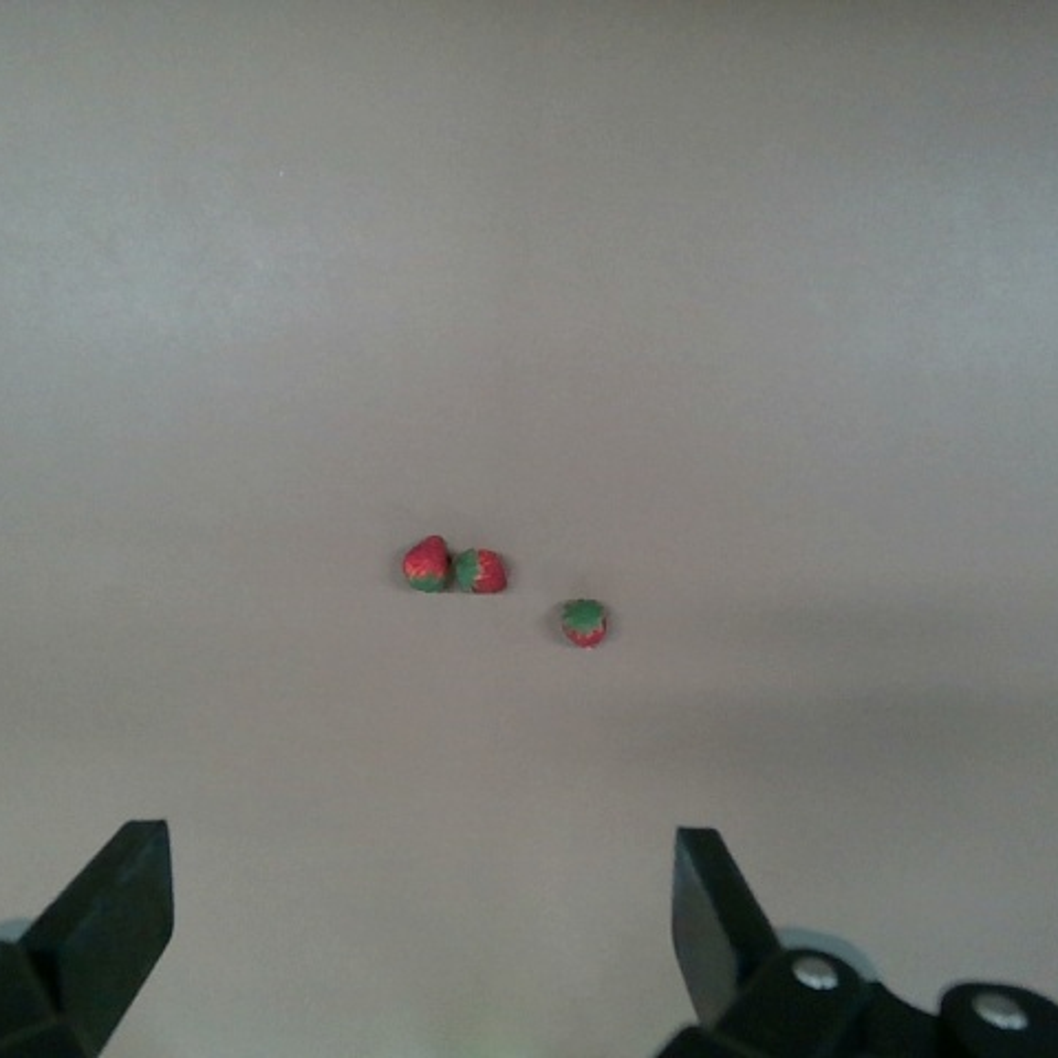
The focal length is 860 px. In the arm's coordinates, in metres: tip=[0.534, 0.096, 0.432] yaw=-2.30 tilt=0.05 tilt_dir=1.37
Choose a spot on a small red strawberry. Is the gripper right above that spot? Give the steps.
Small red strawberry: at (477, 567)
Where the gripper would land: (489, 531)
Gap right in the image ≈ -0.008 m
Gap up in the image ≈ -0.021 m
Image right, in the arm's axes = (cos(yaw), sin(yaw)) = (cos(-2.30), sin(-2.30)) = (-0.666, -0.746)
Image up, in the arm's axes = (-sin(yaw), cos(yaw)) = (0.746, -0.666)
Move = gap right · image right + gap up · image up = -0.008 · (-0.666, -0.746) + (-0.021) · (0.746, -0.666) = (-0.010, 0.020) m
Goal = tip + move = (0.534, 0.096) + (-0.010, 0.020) = (0.524, 0.116) m
Length of the move = √((-0.010)² + 0.020²) = 0.022 m
Lined up (within 0.02 m)? 0.022 ≥ 0.02, so no
